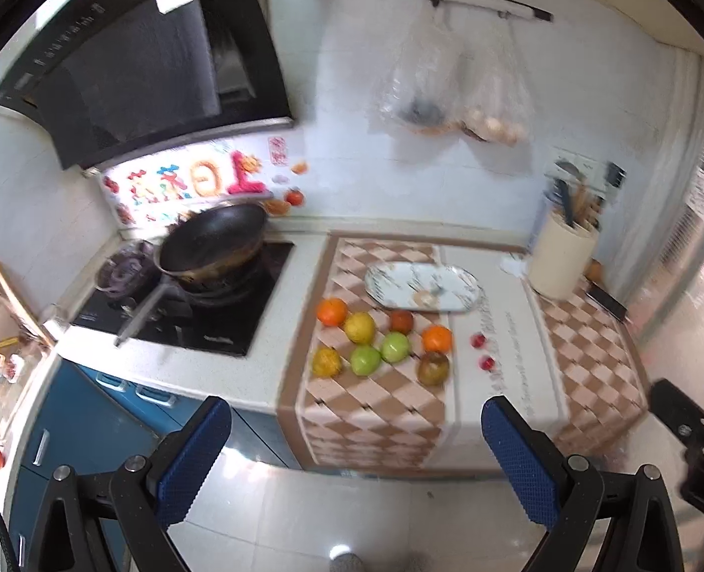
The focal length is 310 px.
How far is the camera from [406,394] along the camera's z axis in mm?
533

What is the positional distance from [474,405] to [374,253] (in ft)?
1.574

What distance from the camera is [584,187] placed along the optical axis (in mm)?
559

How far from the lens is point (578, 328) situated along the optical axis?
0.623m

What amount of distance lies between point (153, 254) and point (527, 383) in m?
1.085

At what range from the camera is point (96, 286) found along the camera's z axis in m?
0.722

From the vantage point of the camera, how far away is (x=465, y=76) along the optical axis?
54.4 centimetres

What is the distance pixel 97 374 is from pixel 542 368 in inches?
44.01

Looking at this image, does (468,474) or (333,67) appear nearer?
(333,67)

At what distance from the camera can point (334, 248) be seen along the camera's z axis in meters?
0.852

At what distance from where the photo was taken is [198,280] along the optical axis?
593mm

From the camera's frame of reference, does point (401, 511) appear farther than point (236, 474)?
No

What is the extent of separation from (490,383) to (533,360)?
0.131 meters

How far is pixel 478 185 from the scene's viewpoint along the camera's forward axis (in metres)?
0.764

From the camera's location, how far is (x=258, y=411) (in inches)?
20.69

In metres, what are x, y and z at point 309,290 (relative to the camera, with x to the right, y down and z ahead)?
(-0.104, 0.010, 0.738)

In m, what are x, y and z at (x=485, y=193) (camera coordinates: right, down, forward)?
(0.374, -0.266, 0.778)

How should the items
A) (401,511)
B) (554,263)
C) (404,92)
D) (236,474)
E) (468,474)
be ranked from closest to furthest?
(404,92) < (554,263) < (468,474) < (401,511) < (236,474)

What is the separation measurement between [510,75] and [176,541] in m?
1.936

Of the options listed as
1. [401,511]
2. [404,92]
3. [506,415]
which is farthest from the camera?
[401,511]

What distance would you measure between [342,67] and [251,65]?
0.213 meters

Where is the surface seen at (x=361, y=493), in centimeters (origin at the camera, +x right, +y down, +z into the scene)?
(3.6, 82.7, 101.8)

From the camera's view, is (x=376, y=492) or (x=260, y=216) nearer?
(x=260, y=216)
